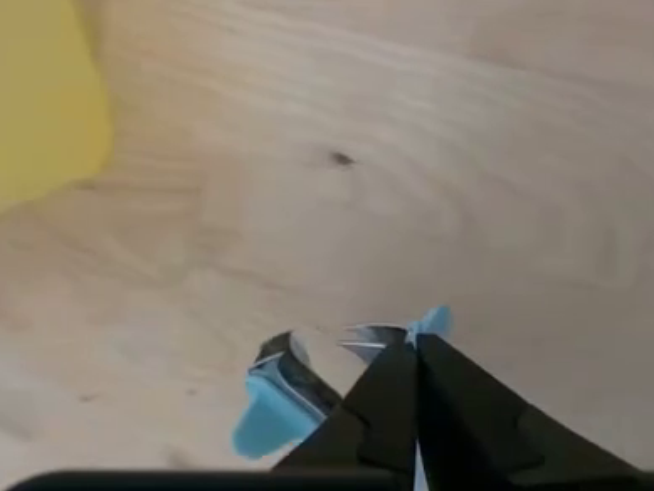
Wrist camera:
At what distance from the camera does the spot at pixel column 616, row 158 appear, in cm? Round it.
13
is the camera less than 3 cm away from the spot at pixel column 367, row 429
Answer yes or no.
No.
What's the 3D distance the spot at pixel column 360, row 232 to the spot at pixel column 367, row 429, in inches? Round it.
4
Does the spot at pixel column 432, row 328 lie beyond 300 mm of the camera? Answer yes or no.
No.
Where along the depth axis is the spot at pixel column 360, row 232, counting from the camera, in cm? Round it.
16
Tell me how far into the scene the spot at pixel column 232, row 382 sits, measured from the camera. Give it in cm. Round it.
19
